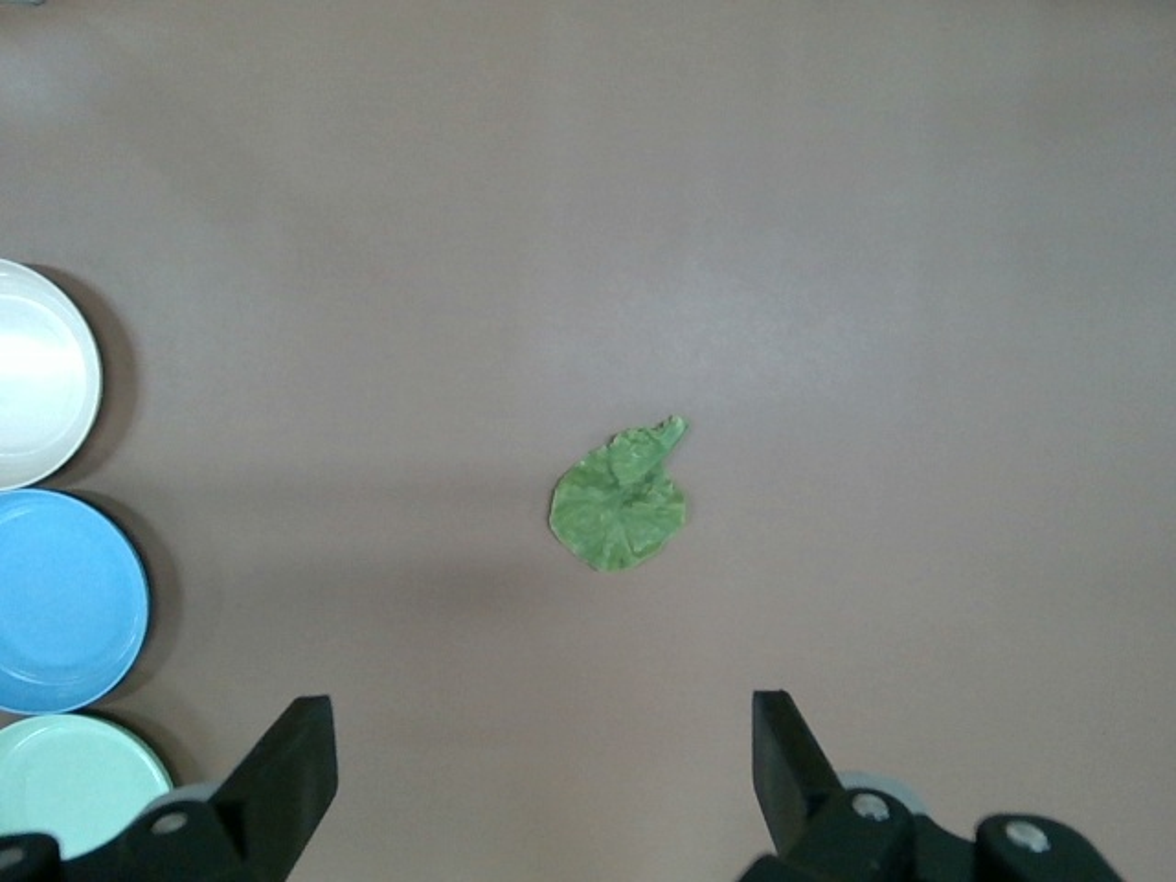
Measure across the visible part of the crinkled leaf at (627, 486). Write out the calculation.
Actual span ≈ 10.1 cm
Edge pixels: (595, 448), (669, 537)
Apparent span = √((669 − 595)² + (537 − 448)²) = 116 px
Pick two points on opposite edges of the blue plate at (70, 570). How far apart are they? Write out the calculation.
Actual span ≈ 18.2 cm
Edge pixels: (74, 498), (74, 708)
Apparent span = 708 − 498 = 210 px
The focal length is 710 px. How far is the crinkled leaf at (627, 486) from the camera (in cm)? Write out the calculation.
Depth = focal length × actual span / apparent span = 710 × 10.1 / 116 = 61.8 cm
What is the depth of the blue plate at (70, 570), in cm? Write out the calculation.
Depth = focal length × actual span / apparent span = 710 × 18.2 / 210 = 61.5 cm
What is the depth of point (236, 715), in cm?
64.2
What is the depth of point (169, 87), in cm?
59.9
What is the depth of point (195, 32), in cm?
59.5
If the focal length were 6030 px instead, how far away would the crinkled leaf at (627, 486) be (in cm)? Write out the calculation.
Depth = focal length × actual span / apparent span = 6030 × 10.1 / 116 = 525.0 cm
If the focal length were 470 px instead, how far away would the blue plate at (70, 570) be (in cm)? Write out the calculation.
Depth = focal length × actual span / apparent span = 470 × 18.2 / 210 = 40.7 cm
